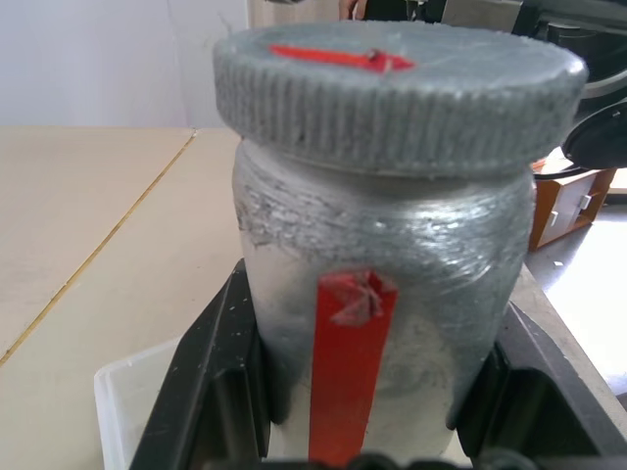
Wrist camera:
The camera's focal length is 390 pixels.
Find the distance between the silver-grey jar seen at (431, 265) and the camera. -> ~2.1 inches
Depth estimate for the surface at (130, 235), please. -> ~14.1 inches
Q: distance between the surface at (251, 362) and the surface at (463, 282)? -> ~1.3 inches
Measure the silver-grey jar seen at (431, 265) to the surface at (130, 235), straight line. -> ~14.1 inches
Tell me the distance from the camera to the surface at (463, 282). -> ~2.1 inches
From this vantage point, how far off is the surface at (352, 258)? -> ~2.1 inches
